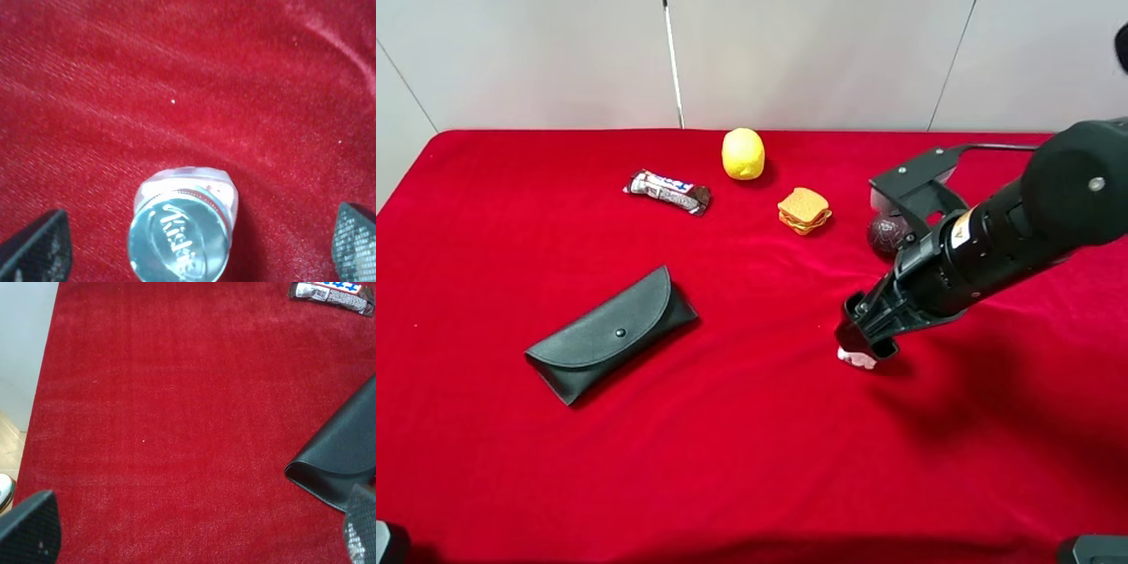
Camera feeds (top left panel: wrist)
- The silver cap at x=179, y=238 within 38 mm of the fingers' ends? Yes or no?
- yes
